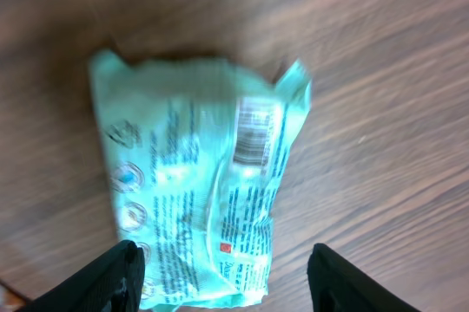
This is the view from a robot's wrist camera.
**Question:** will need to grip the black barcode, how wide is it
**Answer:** Roughly 0.013 metres

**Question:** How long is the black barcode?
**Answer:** Roughly 0.023 metres

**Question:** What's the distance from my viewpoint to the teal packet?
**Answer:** Roughly 0.100 metres

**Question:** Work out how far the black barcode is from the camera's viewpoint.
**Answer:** Roughly 0.103 metres

